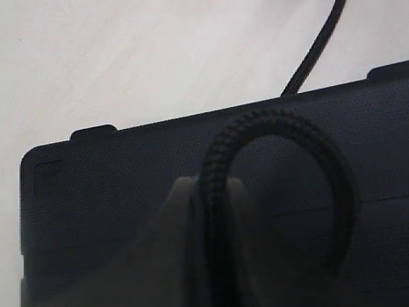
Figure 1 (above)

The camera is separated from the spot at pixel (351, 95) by 21.6 centimetres.
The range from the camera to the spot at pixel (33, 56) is 35.1 centimetres.
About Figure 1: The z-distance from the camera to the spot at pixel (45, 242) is 24.9 centimetres.
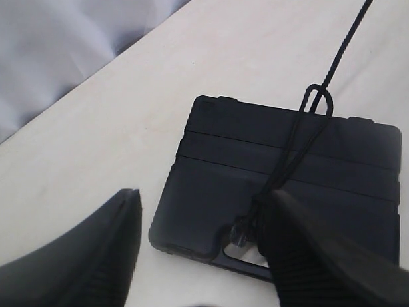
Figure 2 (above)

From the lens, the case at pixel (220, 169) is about 41.0 centimetres away.
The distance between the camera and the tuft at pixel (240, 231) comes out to 36.1 centimetres.
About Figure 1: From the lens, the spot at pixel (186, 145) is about 24.0 centimetres away.
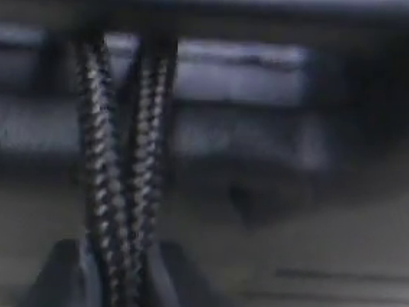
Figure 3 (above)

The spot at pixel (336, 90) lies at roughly 14.7 centimetres from the camera.
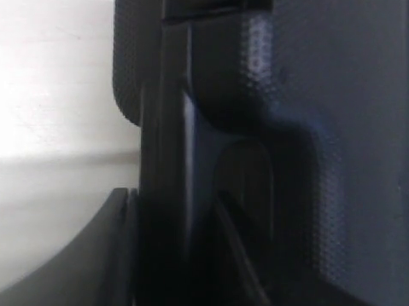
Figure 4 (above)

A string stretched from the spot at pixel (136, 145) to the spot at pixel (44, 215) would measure 5.9 centimetres.
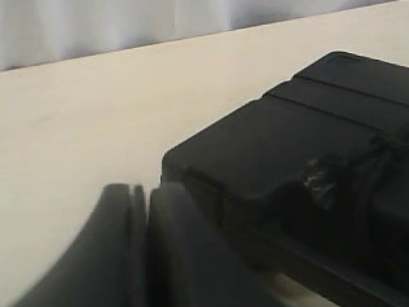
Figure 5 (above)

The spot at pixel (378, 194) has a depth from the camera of 36.4 centimetres.
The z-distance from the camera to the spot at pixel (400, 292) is 34.0 centimetres.
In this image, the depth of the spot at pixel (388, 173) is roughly 37.8 centimetres.
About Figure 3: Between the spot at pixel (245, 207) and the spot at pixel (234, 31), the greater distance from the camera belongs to the spot at pixel (245, 207).
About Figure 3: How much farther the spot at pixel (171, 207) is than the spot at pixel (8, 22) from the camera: 4.0 centimetres.
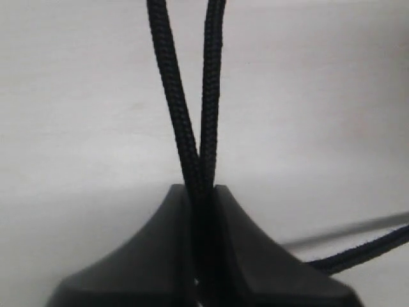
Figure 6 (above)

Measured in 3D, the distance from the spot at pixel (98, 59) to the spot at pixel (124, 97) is 3.0 centimetres.
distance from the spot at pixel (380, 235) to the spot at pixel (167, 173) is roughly 13.5 centimetres
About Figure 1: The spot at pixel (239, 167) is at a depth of 22.8 centimetres.
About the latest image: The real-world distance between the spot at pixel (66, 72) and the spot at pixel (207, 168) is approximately 13.1 centimetres.
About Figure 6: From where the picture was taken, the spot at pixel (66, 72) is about 20.0 centimetres away.
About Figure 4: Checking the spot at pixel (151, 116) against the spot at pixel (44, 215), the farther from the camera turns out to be the spot at pixel (44, 215).
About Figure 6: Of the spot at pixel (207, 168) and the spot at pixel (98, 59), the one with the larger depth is the spot at pixel (98, 59).
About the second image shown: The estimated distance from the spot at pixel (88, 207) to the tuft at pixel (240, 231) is 23.5 centimetres.
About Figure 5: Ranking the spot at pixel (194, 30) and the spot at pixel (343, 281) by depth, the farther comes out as the spot at pixel (194, 30).
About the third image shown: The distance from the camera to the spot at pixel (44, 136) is 13.7 centimetres.
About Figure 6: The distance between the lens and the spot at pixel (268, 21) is 21.1 centimetres.
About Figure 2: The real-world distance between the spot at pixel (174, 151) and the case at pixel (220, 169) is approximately 11.0 centimetres.
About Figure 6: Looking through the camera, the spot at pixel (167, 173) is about 19.3 centimetres away.
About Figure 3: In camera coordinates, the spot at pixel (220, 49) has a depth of 14.6 centimetres.
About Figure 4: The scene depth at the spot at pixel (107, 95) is 22.6 centimetres.
